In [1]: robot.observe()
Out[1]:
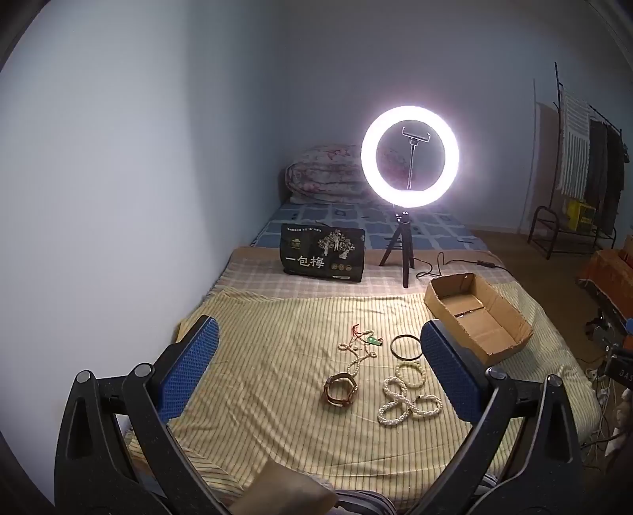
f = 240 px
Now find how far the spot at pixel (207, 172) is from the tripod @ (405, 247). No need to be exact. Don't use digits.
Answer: Five hundred ninety-five millimetres.
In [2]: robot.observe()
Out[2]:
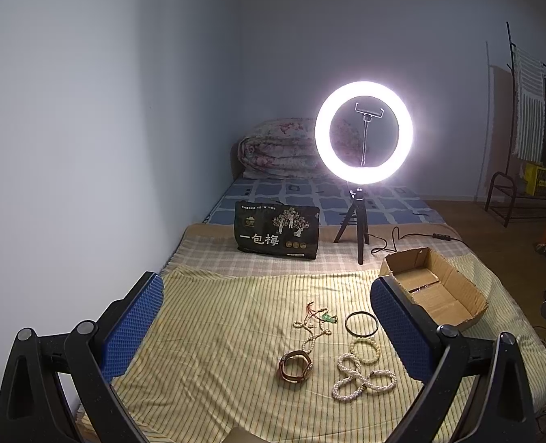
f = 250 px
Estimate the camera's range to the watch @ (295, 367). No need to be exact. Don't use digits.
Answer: Three hundred ninety-four millimetres.
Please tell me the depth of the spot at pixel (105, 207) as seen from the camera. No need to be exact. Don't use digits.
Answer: Four hundred twenty-three millimetres.
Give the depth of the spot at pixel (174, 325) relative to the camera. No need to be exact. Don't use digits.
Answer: Four hundred sixty-six millimetres.
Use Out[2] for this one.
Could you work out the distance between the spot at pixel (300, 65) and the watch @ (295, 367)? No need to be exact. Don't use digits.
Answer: One thousand eight hundred nine millimetres.
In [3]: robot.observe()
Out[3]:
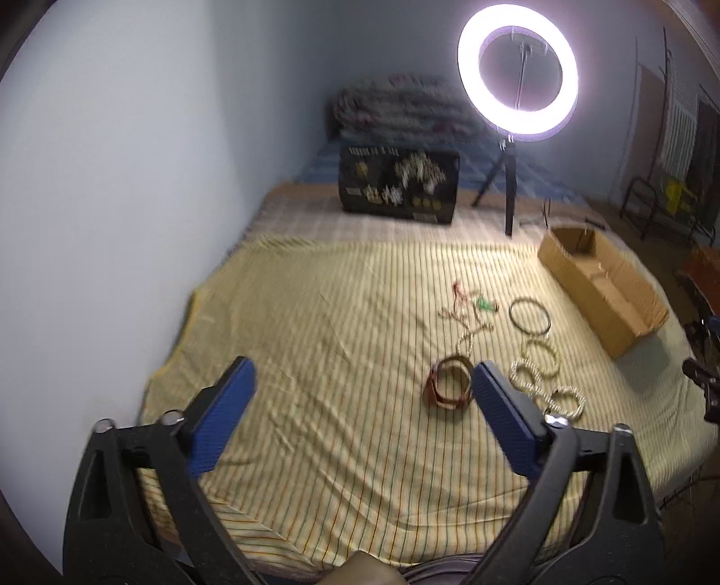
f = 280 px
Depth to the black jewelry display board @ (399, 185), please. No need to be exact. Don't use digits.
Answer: Five hundred fifteen millimetres.
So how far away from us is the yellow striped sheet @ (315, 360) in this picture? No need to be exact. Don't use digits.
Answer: Three hundred fourteen millimetres.
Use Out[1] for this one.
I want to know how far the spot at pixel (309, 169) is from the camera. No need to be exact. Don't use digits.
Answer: One thousand three hundred fourteen millimetres.
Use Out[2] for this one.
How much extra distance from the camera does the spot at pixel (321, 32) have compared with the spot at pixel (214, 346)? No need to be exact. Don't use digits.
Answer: Nine hundred eighty-eight millimetres.
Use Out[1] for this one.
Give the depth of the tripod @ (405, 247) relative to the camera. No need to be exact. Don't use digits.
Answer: Six hundred fifty-one millimetres.
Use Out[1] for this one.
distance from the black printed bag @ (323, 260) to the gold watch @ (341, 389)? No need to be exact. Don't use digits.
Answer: Three hundred seventy-one millimetres.
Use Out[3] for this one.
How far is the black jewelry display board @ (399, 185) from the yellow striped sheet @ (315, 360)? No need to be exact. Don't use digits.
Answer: Three hundred sixty-nine millimetres.
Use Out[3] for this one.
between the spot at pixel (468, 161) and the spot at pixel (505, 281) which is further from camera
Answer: The spot at pixel (468, 161).
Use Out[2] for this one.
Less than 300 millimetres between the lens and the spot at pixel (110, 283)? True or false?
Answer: False.
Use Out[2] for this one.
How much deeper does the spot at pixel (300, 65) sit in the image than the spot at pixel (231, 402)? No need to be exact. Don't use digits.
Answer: One thousand two hundred twenty-six millimetres.
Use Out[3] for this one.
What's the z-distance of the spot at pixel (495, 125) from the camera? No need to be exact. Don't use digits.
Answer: Four hundred thirteen millimetres.
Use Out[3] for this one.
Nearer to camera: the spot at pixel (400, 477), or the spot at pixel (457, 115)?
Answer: The spot at pixel (400, 477).
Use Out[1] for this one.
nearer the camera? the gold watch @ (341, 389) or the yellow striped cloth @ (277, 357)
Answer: The gold watch.
